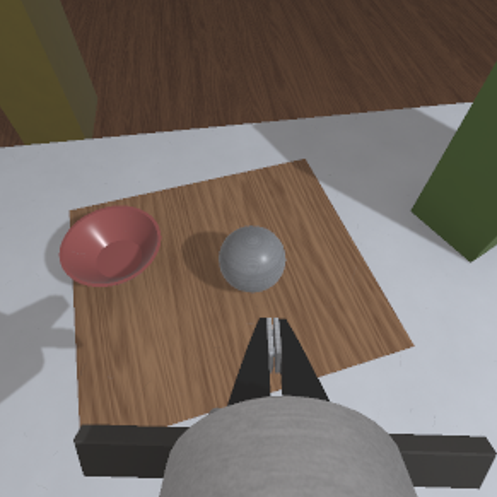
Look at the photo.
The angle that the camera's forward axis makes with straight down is 35 degrees.
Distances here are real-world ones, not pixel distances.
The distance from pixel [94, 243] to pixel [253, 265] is 19.1 cm.
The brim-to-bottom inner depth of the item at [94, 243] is 2.9 cm.
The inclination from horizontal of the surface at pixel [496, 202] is 90 degrees.
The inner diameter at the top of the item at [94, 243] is 9.7 cm.
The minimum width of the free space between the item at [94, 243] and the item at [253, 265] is 6.3 cm.
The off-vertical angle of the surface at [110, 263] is 90 degrees.
